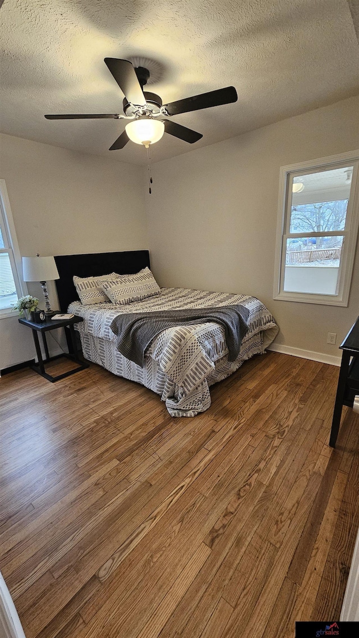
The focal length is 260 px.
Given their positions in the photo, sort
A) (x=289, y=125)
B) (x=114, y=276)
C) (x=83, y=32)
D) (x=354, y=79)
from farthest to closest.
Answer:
(x=114, y=276)
(x=289, y=125)
(x=354, y=79)
(x=83, y=32)

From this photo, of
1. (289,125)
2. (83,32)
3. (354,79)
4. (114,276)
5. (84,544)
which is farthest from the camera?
(114,276)

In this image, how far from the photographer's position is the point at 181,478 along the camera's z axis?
5.07 ft

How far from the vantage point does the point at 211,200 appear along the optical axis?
3365 mm

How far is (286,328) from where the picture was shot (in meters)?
3.10

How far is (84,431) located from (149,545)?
38.5 inches

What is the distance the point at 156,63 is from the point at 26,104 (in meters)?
1.14

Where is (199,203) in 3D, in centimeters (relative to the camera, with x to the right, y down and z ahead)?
(27, -155, 349)

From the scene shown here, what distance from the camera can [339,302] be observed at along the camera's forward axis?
8.65ft

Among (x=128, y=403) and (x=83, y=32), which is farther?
(x=128, y=403)

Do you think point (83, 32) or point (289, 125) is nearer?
point (83, 32)

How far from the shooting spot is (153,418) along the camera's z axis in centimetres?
209

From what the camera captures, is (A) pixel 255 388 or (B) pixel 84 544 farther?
(A) pixel 255 388

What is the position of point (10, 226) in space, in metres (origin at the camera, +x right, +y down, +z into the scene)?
(-1.82, -0.99, 2.79)

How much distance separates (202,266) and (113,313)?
62.2 inches

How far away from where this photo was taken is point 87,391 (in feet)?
8.32

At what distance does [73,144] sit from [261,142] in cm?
209

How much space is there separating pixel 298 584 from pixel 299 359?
2.20 m

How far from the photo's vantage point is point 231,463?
1.63m

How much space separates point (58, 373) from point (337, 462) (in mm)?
2704

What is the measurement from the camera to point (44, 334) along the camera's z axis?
2.86m

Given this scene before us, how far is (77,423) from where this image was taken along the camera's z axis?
2072 millimetres

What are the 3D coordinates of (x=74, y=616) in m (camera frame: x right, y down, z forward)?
(-0.40, 1.13, 0.99)
